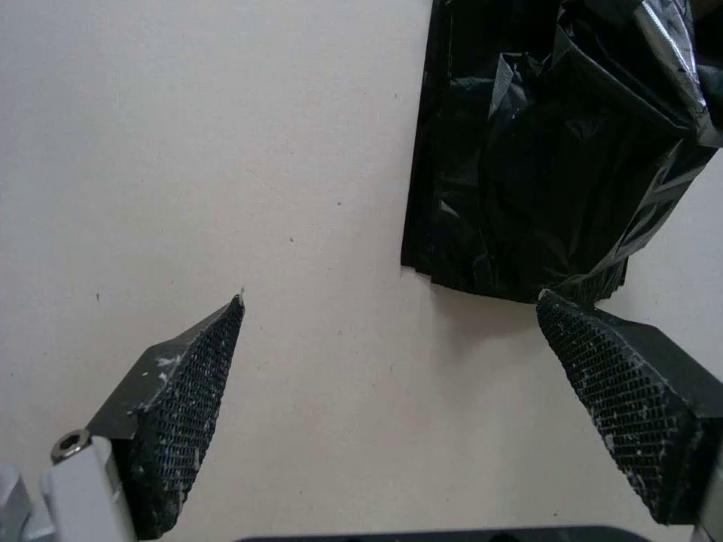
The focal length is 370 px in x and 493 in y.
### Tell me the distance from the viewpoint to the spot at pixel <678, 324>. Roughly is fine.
The spot at pixel <678, 324> sits 21 inches from the camera.

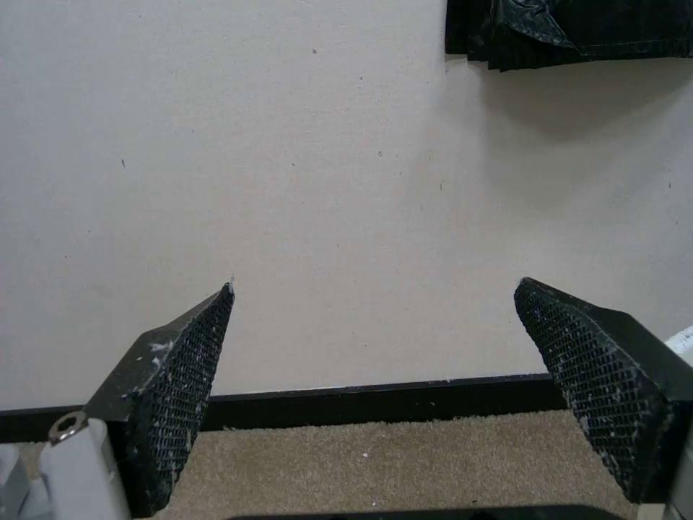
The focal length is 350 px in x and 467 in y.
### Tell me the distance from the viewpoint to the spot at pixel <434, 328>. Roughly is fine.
The spot at pixel <434, 328> sits 20 inches from the camera.

